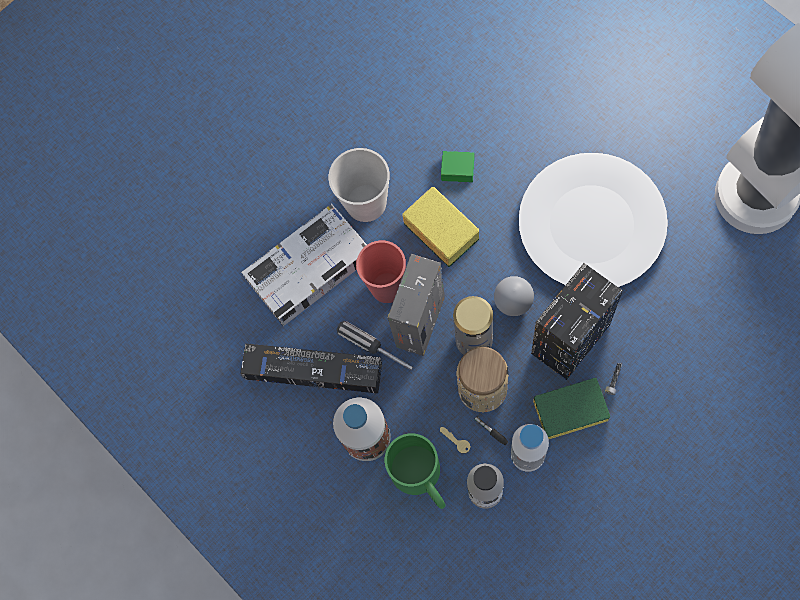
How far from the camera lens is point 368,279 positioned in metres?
1.643

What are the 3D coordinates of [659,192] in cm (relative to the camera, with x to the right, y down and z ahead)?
(37.8, -15.7, 166.9)

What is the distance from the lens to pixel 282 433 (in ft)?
5.326

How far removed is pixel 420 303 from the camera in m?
1.504

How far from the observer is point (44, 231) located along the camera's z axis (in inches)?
68.63

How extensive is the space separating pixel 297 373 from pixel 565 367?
0.373 metres

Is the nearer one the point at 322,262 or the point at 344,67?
the point at 322,262

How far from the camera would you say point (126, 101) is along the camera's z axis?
1799 mm

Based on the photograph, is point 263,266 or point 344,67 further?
point 344,67

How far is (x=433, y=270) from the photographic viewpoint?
1.516m

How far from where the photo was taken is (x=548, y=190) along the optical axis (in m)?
1.691

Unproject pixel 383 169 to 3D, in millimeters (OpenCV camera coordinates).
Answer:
(-24, -187, 1645)

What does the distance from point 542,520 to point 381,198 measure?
501 mm

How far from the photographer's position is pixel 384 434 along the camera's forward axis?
5.028 ft

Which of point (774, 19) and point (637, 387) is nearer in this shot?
point (637, 387)

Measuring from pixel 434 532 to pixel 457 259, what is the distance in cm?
39.5

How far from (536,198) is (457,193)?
0.118 metres
